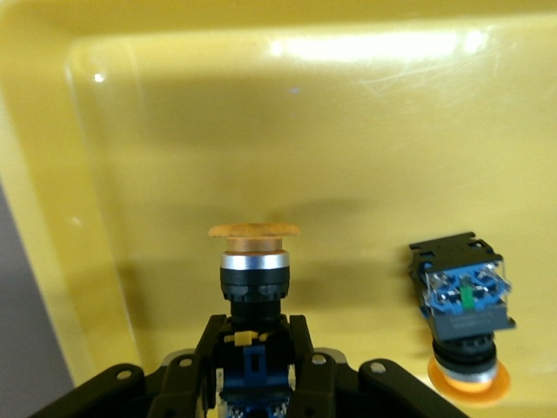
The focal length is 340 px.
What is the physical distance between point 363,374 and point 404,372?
1.4 centimetres

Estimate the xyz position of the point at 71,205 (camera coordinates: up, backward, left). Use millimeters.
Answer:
(3, -164, 103)

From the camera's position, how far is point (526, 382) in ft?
0.664

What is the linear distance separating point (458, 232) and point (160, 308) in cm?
17.0

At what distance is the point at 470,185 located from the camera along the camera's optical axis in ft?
0.524

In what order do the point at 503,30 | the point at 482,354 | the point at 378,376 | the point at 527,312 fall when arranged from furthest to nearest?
the point at 527,312, the point at 482,354, the point at 503,30, the point at 378,376

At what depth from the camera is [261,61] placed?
5.72 inches

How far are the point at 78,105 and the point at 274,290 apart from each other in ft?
0.409

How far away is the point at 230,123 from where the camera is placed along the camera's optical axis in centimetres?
15.6

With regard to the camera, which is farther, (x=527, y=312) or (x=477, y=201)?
(x=527, y=312)

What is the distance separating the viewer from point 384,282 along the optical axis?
18.3 cm

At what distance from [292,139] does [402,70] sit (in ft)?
0.182

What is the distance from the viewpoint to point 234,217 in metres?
0.174

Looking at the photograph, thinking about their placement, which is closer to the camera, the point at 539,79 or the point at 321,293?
the point at 539,79

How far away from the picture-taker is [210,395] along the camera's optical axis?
0.408 ft

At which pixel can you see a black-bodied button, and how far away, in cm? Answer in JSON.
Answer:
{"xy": [253, 274], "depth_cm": 13.3}

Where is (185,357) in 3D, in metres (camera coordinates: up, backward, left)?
(-0.052, -0.119, 0.034)

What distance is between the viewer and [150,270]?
189mm

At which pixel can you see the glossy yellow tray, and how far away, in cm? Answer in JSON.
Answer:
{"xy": [104, 131], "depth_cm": 16.1}
